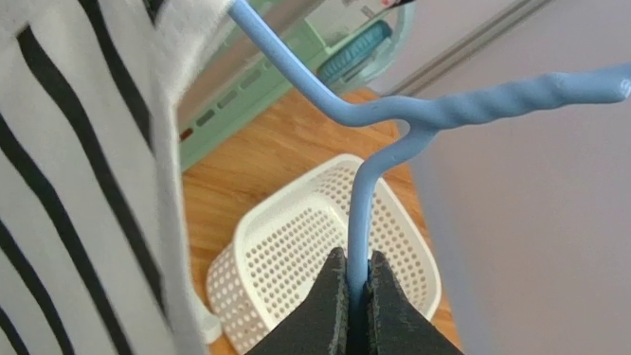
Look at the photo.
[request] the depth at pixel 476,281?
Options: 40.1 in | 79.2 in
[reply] 40.1 in
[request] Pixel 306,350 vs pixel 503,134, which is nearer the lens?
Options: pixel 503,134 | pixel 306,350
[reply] pixel 306,350
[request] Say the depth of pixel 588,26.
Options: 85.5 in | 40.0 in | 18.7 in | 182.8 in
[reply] 40.0 in
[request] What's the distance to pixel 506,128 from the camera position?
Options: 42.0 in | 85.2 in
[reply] 42.0 in
